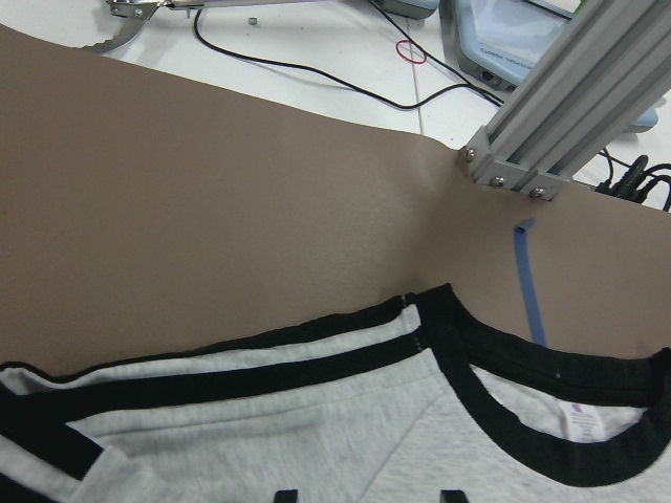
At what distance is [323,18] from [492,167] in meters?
0.354

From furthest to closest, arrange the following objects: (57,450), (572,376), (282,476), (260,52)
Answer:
(260,52) → (572,376) → (282,476) → (57,450)

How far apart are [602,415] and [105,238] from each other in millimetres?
270

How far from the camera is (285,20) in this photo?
1.765 feet

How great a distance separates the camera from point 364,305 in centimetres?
25.2

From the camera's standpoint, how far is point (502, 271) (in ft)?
0.974

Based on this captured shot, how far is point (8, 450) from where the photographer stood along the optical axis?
0.160 meters

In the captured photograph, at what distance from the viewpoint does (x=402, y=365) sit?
0.777ft

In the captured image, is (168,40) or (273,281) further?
(168,40)

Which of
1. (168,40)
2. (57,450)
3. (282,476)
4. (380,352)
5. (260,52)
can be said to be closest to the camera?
(57,450)

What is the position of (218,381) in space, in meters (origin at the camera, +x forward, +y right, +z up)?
(0.202, -0.049, -0.053)

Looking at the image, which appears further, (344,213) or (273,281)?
(344,213)

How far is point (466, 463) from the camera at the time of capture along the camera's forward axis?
0.223m

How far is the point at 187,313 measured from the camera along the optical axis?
217 mm

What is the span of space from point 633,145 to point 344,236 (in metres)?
0.562

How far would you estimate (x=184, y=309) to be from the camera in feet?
0.714

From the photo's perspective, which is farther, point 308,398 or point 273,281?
point 273,281

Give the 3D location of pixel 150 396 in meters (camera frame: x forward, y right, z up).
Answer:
(0.191, -0.073, -0.056)

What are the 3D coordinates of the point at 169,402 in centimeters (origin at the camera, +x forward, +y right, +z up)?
(19.2, -6.6, -5.9)

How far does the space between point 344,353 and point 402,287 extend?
0.056 meters

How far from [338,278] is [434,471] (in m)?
0.101

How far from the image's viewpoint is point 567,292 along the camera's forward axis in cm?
30.6

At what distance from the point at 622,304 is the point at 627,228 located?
0.075 metres
